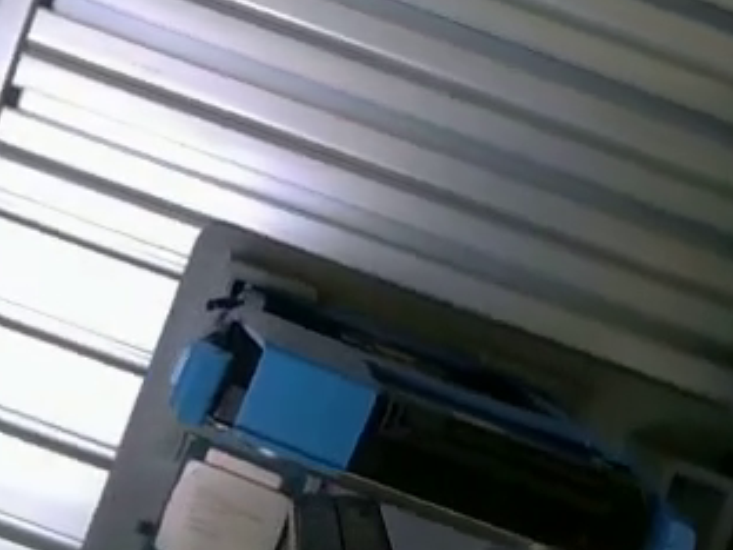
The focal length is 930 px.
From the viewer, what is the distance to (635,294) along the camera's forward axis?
365mm

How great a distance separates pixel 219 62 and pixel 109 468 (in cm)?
16.1

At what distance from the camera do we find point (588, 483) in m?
0.210

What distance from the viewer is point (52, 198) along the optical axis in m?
0.342

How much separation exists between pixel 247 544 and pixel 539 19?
0.222 m

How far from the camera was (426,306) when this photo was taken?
1.167ft

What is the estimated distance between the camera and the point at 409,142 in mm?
354

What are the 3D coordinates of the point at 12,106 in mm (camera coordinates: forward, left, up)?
(340, 135, 64)

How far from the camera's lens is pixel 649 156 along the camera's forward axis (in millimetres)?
362

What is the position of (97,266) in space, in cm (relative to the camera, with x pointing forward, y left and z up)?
(34.5, 10.3, 0.3)

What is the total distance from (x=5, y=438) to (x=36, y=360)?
0.107 feet

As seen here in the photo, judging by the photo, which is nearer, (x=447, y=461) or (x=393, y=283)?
(x=447, y=461)

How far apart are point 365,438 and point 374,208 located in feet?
0.537

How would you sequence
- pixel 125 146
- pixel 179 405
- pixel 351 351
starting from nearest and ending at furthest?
pixel 179 405, pixel 351 351, pixel 125 146

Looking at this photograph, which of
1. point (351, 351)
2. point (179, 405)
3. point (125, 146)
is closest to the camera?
point (179, 405)

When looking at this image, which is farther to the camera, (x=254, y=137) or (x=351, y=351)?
(x=254, y=137)

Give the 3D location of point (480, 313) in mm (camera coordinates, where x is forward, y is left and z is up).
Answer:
(358, -42, -15)

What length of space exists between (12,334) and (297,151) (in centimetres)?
12.9

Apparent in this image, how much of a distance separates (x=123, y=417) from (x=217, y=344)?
163 mm

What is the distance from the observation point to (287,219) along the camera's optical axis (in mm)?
351

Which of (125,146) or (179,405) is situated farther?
(125,146)

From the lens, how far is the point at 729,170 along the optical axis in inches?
14.38

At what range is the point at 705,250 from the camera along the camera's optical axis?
14.42 inches
